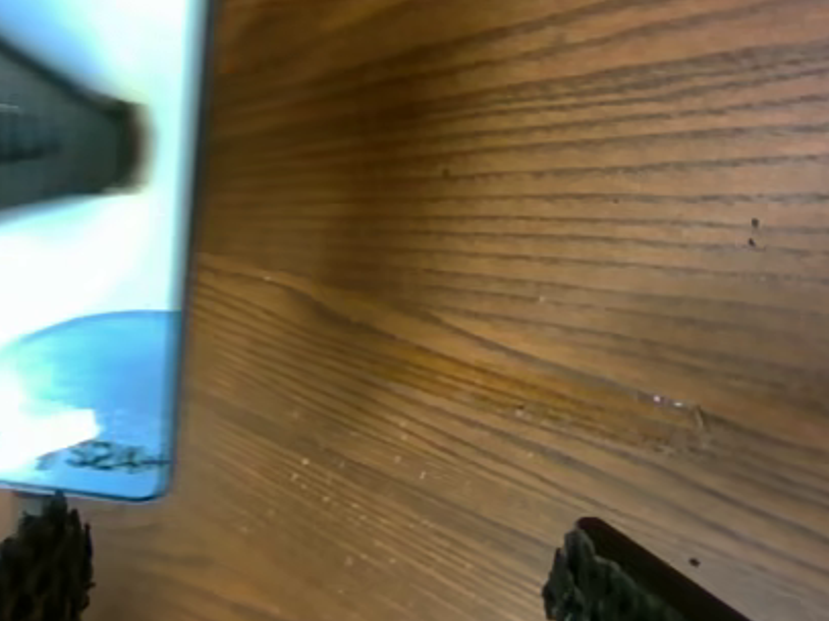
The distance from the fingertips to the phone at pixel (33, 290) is 10.8 cm.
